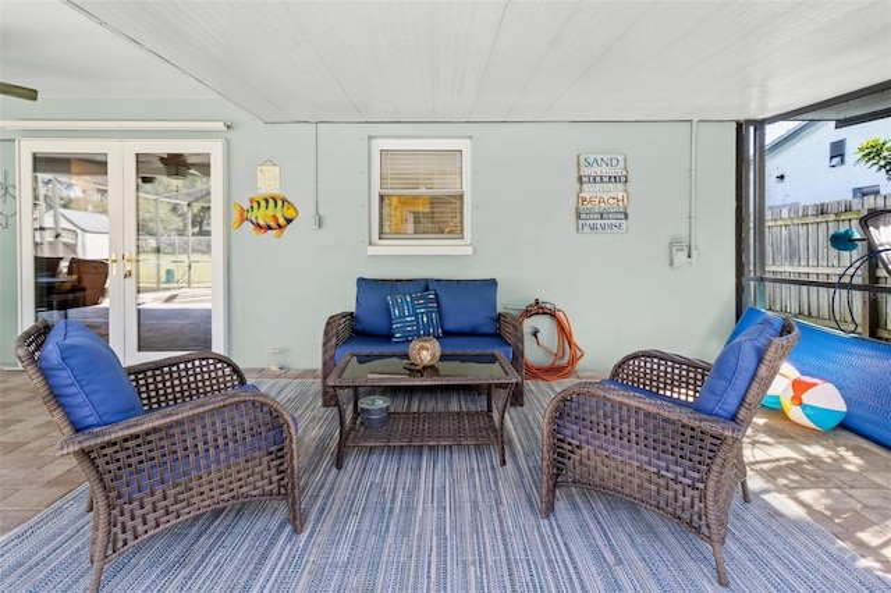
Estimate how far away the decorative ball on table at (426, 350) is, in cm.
275.1
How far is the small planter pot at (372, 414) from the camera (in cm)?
266.8
